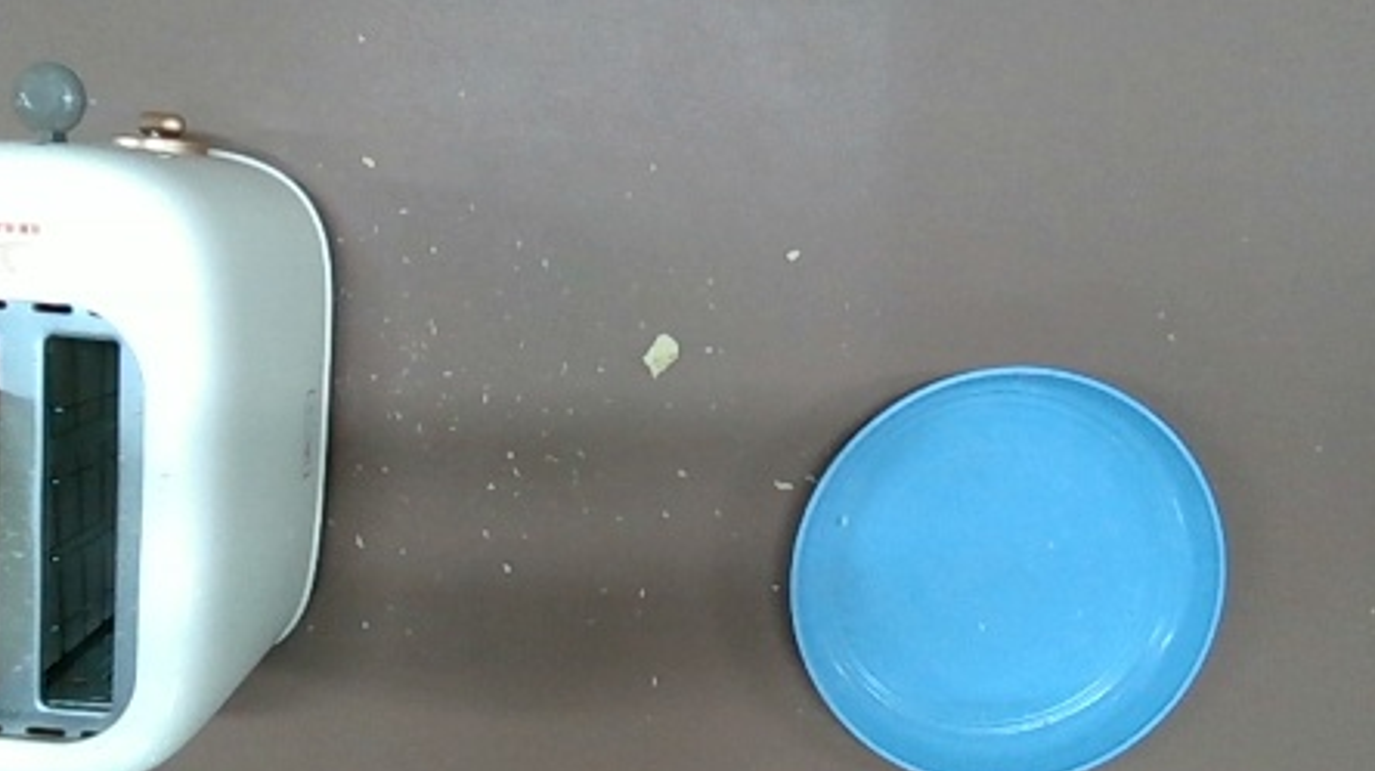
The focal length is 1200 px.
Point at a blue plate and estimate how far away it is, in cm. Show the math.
Pixel: (1011, 558)
Opposite edges: (794, 577), (1224, 577)
Span in the image = 1224 - 794 = 430 px
True span: about 19.6 cm
Depth = focal length * true span / span in the image = 1200 * 19.6 / 430 = 54.7 cm
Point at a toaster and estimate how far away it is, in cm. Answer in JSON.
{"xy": [144, 277], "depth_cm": 38.6}
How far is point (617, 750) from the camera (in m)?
0.576
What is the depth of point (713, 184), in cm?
54.2
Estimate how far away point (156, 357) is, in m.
0.388
